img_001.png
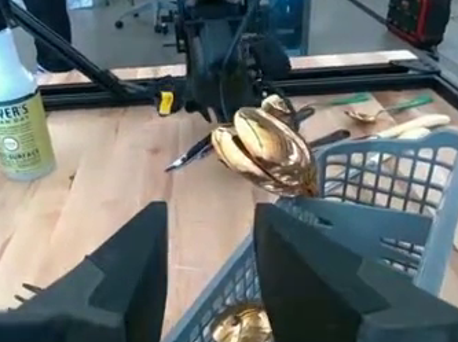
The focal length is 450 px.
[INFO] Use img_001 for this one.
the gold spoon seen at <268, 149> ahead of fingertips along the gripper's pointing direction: 17.4 cm.
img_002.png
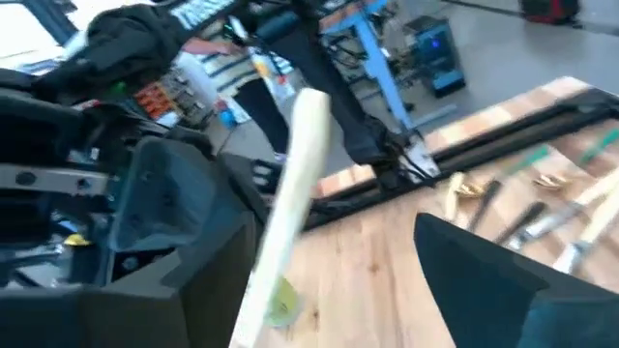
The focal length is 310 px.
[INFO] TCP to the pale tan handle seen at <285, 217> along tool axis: 3.2 cm.
